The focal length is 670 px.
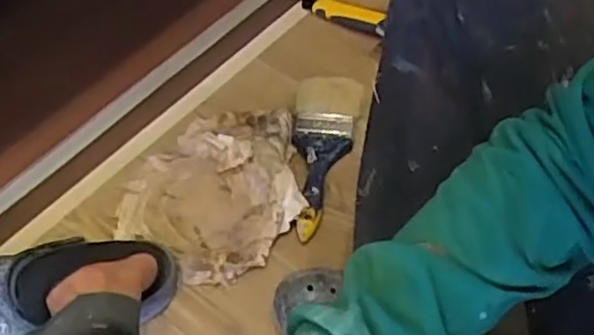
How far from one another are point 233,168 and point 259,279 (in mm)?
135

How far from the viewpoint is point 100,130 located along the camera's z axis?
2.568ft

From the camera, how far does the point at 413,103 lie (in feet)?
1.747

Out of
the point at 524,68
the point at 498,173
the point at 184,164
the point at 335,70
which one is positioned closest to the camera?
the point at 498,173

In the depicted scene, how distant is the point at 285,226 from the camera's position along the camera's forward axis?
2.416ft

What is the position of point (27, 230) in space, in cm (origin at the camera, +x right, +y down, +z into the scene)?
(-29.6, 6.9, 75.5)

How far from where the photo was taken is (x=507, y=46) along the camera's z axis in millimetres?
489

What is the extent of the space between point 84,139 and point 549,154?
21.94 inches

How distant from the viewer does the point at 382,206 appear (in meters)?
0.539

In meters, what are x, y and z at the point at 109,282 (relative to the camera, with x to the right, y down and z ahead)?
(-0.167, 0.103, 0.613)

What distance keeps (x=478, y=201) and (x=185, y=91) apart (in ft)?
1.957

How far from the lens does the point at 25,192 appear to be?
0.743 m

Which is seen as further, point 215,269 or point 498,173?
point 215,269

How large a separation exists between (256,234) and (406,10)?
306 mm

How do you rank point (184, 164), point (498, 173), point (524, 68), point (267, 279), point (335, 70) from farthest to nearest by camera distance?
point (335, 70) → point (184, 164) → point (267, 279) → point (524, 68) → point (498, 173)

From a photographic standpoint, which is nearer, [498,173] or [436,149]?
[498,173]

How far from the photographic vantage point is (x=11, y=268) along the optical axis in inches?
25.18

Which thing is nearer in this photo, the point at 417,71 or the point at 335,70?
the point at 417,71

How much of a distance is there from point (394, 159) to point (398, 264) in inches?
8.48

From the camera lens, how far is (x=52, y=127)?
29.24 inches

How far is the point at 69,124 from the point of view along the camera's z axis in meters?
0.757

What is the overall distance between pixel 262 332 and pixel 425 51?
0.337m

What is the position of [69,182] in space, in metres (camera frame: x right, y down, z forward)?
(-0.259, 0.016, 0.776)
